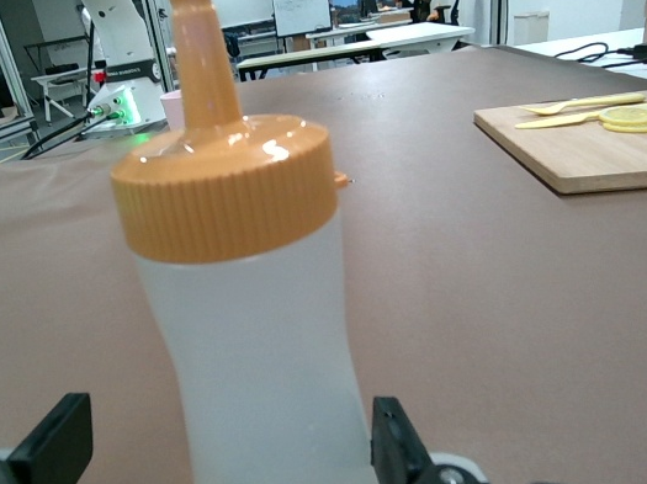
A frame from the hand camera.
- how far r the fingers from the bottle @ (x=227, y=200)
- 102 millimetres.
